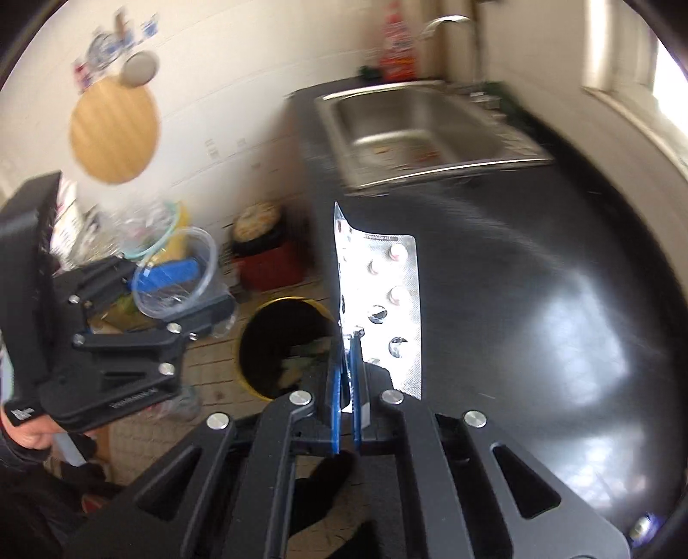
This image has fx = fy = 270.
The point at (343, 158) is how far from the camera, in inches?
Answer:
Roughly 15.8 in from the viewpoint.
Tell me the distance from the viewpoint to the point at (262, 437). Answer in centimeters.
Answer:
The camera is 6.1 cm from the point at (262, 437).
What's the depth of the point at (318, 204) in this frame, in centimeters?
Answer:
Estimated at 35.9 cm.
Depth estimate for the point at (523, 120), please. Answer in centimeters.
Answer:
I'd say 40.7 cm.
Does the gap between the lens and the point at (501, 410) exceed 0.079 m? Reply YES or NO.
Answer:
YES
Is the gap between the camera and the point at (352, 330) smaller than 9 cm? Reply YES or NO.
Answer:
NO
